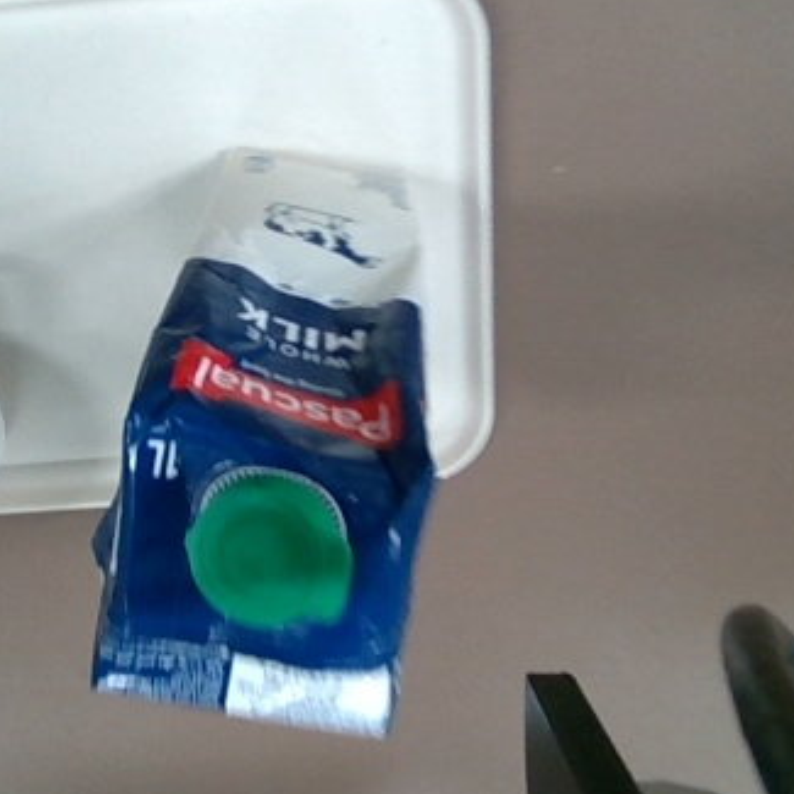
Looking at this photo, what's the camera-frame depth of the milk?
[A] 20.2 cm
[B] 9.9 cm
[A] 20.2 cm
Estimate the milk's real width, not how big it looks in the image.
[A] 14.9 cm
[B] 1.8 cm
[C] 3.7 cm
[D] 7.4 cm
[D] 7.4 cm
